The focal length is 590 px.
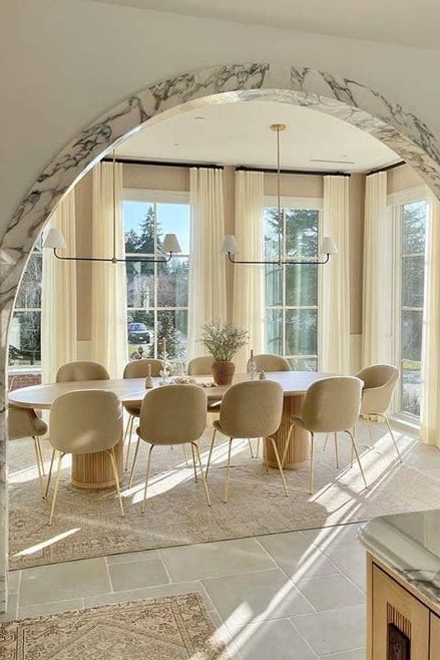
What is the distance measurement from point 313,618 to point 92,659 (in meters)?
1.00

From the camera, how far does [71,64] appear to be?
2839 mm

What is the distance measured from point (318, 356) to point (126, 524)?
3978 mm

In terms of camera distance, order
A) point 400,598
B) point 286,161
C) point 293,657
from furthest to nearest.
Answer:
point 286,161, point 293,657, point 400,598

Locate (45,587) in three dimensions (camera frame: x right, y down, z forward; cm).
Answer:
(-90, 132, 308)

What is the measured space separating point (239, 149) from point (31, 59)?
348cm

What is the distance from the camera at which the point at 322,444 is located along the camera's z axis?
590cm

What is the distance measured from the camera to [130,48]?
2914 mm

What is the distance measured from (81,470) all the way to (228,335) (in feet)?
5.33

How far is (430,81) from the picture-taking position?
3.44 m

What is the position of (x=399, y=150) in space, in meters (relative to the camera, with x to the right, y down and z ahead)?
(1.10, -1.09, 3.59)

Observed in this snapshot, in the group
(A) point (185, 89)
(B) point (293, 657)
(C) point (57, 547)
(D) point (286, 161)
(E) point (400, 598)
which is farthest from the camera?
(D) point (286, 161)

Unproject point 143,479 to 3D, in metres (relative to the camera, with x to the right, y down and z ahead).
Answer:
(-0.62, 1.21, 4.82)

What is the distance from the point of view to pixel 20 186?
2.80 metres

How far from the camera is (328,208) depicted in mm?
7094

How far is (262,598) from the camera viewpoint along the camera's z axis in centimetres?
294

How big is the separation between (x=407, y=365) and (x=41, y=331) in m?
4.10

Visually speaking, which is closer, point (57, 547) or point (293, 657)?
point (293, 657)

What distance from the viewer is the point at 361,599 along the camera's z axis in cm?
290

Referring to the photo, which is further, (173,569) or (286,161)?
(286,161)

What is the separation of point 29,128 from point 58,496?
2737mm

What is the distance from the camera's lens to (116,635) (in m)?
2.63

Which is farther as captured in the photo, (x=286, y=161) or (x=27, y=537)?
(x=286, y=161)
